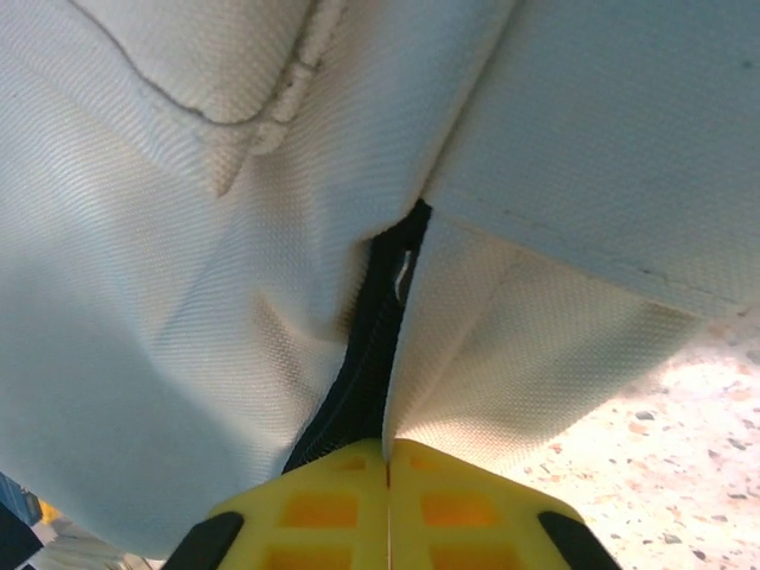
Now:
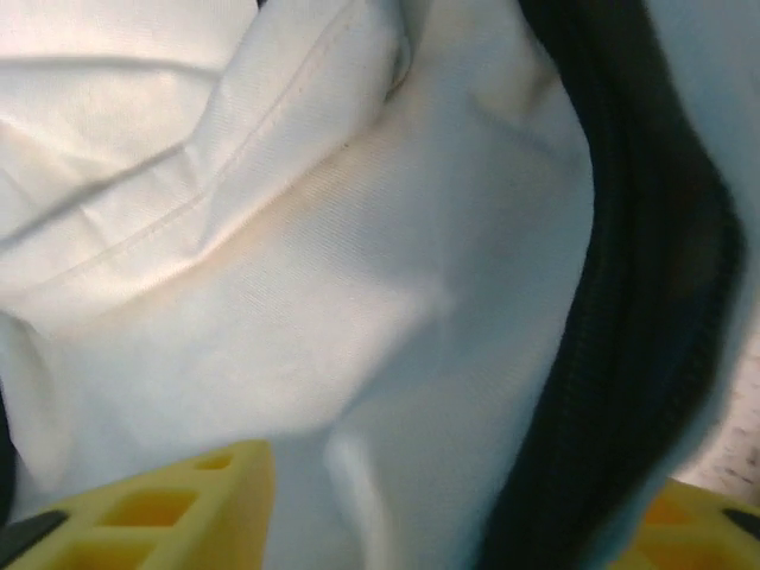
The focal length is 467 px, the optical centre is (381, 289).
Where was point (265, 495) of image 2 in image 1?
on the gripper
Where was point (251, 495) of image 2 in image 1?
on the gripper
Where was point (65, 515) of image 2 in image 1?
on the gripper
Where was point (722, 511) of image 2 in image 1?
on the gripper
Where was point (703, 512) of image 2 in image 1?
on the gripper
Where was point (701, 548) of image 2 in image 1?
on the gripper
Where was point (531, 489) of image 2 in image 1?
on the gripper
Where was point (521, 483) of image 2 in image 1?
on the gripper
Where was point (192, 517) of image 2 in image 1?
on the gripper
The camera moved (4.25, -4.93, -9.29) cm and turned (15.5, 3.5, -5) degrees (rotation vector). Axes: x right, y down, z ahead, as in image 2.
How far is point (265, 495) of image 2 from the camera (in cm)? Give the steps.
In image 1: it moves with the camera, so can't triangulate
Depth ≈ 8.9 cm
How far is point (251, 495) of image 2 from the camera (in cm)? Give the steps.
In image 1: it moves with the camera, so can't triangulate
Depth ≈ 8.1 cm
